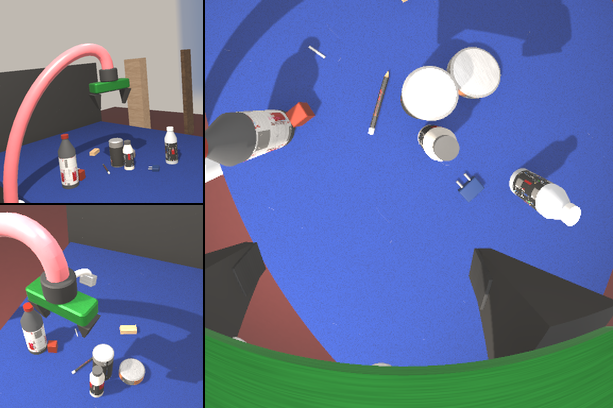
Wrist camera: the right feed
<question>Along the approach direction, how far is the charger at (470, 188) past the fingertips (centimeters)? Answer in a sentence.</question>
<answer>Moving straight along its axis, the tool tip reaches the level of the charger at (470, 188) after 28.9 centimeters.</answer>
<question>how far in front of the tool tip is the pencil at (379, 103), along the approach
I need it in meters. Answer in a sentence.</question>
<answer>The along-axis distance from the fingertips to the pencil at (379, 103) works out to 0.293 meters.</answer>
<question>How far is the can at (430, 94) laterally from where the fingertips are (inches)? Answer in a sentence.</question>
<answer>Seen from the wrist camera, the can at (430, 94) is offset from the fingertips by 2.0 inches to the right.</answer>
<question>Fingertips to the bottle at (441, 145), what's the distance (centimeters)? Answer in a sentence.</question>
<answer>Measured from the fingertips, the bottle at (441, 145) is 19.0 centimeters away.</answer>
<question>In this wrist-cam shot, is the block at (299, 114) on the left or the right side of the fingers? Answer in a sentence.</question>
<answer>Relative to the gripper, the block at (299, 114) is on the left.</answer>
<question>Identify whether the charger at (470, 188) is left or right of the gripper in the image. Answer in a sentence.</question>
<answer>From the hand's current position, the charger at (470, 188) is to the right.</answer>
